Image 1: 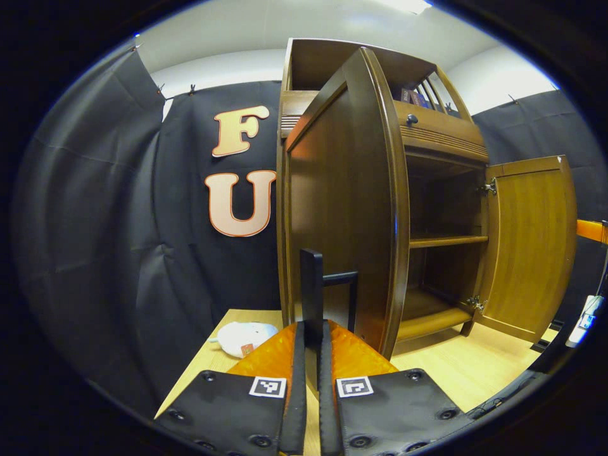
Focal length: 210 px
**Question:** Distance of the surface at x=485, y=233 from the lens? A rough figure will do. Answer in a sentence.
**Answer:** It's 39 centimetres away.

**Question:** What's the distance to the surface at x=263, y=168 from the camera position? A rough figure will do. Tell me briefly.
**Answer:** Looks like 83 centimetres.

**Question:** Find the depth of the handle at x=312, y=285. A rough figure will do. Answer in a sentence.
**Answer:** I'd say 12 centimetres.

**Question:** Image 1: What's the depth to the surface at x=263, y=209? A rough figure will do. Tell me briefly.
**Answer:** About 83 centimetres from the camera.

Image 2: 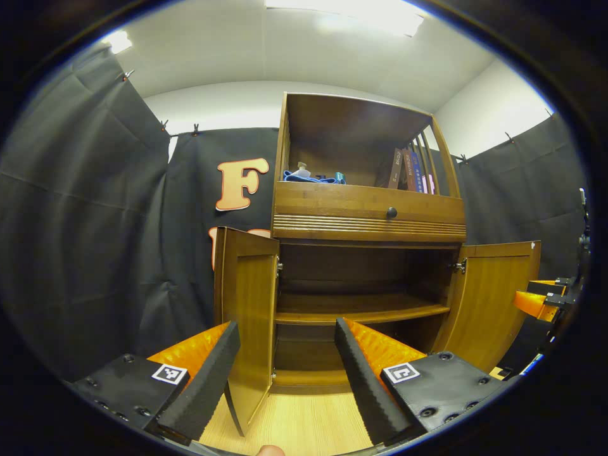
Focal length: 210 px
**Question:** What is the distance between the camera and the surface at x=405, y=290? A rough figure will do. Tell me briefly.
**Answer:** Roughly 79 centimetres.

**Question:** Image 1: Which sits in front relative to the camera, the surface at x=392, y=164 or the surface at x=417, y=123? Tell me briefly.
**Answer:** The surface at x=392, y=164, I think.

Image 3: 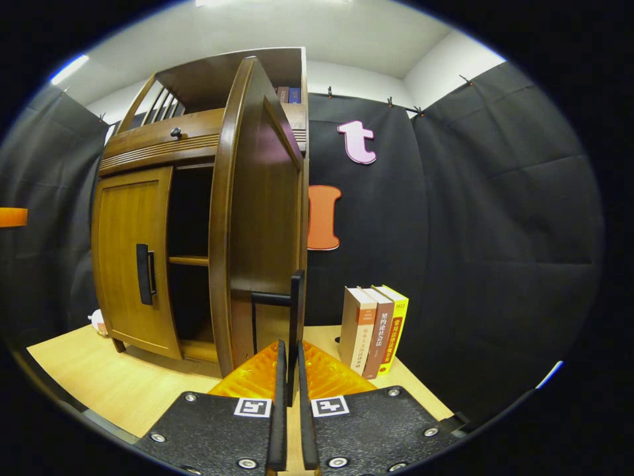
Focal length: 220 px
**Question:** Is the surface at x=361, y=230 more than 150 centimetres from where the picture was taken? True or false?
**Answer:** False

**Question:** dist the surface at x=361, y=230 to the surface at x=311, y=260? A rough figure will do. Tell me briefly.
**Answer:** About 28 centimetres.

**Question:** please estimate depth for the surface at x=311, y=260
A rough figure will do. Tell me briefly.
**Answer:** Somewhere near 94 centimetres.

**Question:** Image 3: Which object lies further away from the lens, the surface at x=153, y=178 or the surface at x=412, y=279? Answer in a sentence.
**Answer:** The surface at x=412, y=279 is farther.

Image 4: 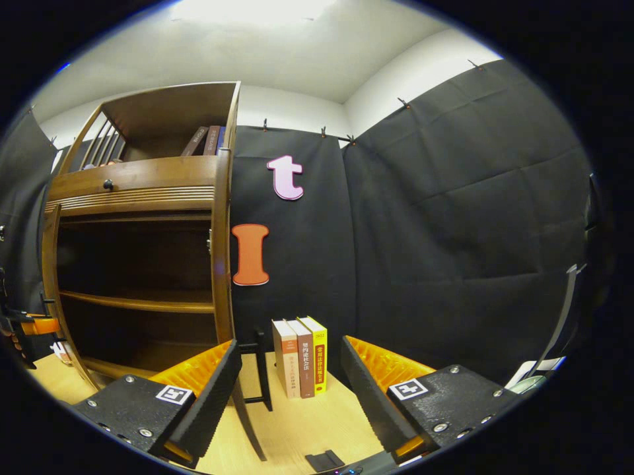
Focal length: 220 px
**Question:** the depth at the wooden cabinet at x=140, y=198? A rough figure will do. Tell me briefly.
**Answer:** Roughly 33 centimetres.

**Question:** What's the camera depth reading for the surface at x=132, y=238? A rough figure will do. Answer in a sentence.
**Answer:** The surface at x=132, y=238 sits about 60 centimetres away.

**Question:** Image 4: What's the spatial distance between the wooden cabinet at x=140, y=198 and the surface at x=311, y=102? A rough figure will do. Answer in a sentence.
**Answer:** That's roughly 259 centimetres.

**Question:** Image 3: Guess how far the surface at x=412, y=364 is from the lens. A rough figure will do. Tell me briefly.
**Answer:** Estimated at 91 centimetres.

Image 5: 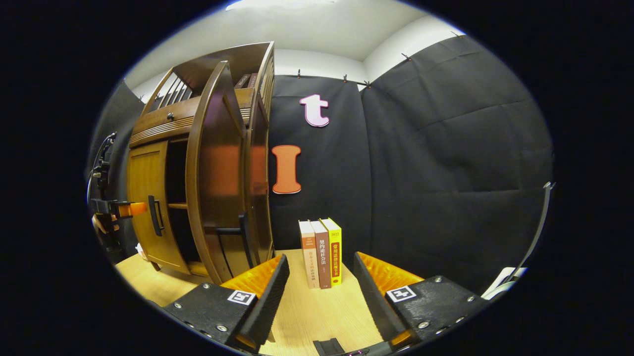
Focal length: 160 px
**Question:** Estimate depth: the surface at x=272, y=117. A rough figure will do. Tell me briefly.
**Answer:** Around 91 centimetres.

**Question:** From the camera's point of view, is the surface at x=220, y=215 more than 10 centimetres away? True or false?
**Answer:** True

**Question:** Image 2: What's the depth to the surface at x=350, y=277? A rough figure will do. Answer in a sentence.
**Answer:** I'd estimate 85 centimetres.

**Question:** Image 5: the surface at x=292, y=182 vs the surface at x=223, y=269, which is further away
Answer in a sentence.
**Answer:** The farther one is the surface at x=292, y=182.

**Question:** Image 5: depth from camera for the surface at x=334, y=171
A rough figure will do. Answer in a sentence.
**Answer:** The camera is 101 centimetres from the surface at x=334, y=171.

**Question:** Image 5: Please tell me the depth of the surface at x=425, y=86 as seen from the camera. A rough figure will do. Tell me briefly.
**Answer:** Somewhere near 58 centimetres.

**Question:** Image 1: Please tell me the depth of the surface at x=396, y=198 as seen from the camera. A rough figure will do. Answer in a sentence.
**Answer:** That's 10 centimetres.

